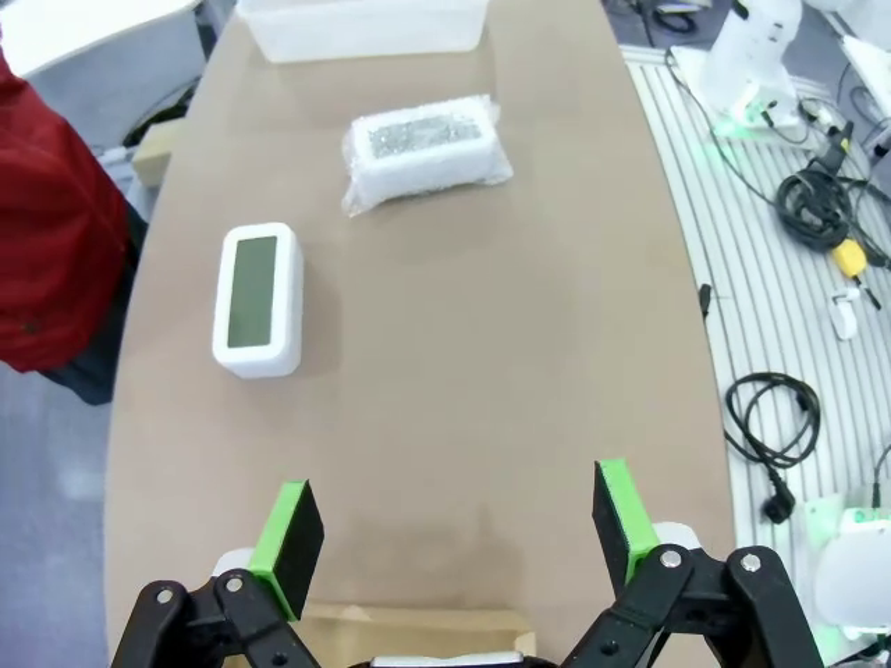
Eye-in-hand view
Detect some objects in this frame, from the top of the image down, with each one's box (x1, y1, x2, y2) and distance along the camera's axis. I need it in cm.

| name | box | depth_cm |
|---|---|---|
| white plastic bin | [237, 0, 489, 63] | 52.8 |
| plastic-wrapped white device | [344, 96, 514, 216] | 46.9 |
| coiled black power cord | [774, 168, 891, 270] | 63.9 |
| white digital device | [212, 223, 303, 379] | 42.2 |
| coiled black power cord | [725, 372, 821, 525] | 49.1 |
| brown cardboard box | [297, 603, 536, 668] | 36.5 |

